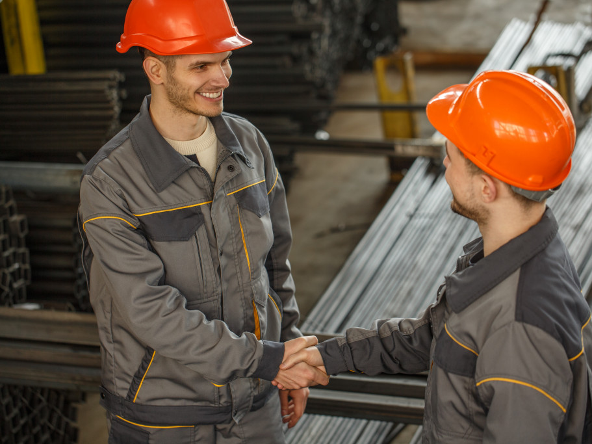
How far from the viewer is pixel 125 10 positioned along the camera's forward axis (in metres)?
5.77

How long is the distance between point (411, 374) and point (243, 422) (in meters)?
0.92

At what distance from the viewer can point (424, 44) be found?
10405mm

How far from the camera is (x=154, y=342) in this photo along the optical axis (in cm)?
189

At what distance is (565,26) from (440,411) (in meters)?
6.74

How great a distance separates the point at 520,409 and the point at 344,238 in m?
4.63

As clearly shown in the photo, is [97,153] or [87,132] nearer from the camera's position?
[97,153]

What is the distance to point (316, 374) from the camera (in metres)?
2.16

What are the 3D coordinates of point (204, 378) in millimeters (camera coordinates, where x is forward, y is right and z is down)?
(2028, -299, 510)

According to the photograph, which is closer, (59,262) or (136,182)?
(136,182)

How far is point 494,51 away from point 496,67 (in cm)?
46

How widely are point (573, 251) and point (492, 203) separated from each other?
2618mm

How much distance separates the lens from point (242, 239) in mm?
2041

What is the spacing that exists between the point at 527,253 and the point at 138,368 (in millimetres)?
1226

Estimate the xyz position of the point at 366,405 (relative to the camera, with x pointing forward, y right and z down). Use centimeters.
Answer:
(267, 30, 79)

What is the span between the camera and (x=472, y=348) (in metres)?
1.59

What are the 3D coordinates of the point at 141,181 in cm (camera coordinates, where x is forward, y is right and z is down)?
(191, -48, -12)

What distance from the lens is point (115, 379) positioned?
1.99 metres

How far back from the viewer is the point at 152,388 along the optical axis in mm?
1971

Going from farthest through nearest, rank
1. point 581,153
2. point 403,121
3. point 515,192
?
1. point 403,121
2. point 581,153
3. point 515,192

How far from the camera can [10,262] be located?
360cm

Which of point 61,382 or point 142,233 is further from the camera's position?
point 61,382

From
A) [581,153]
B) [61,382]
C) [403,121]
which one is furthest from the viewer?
[403,121]
